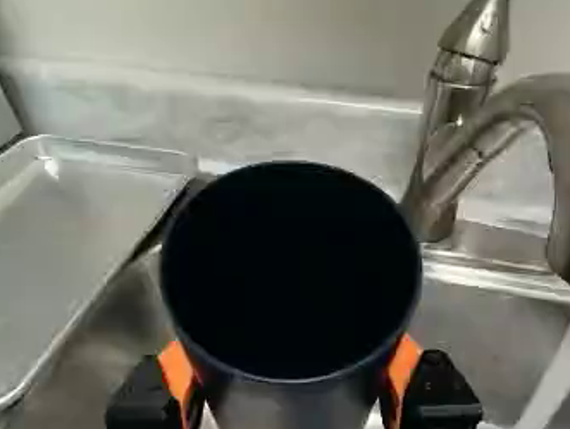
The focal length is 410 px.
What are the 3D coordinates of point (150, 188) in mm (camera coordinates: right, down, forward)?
(-147, -27, 457)

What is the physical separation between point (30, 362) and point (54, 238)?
0.145 meters

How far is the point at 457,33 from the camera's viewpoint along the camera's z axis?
0.952ft

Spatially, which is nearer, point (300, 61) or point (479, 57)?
point (479, 57)

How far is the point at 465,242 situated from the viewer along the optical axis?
0.377 m

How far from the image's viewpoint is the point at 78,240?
0.400 m

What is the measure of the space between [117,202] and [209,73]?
173 mm

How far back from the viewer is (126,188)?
46.0 cm

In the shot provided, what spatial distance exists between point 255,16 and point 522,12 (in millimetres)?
239

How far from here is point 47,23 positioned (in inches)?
19.13

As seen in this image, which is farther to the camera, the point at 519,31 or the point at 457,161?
the point at 519,31

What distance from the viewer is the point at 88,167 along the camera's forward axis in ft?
1.626

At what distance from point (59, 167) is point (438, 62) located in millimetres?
429

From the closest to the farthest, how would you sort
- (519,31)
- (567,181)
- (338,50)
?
(567,181)
(519,31)
(338,50)

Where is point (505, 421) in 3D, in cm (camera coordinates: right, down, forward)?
(23.0, 21.5, 40.0)

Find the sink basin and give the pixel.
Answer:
(99, 400)

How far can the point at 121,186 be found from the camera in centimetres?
46.3

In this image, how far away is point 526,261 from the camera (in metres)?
0.363
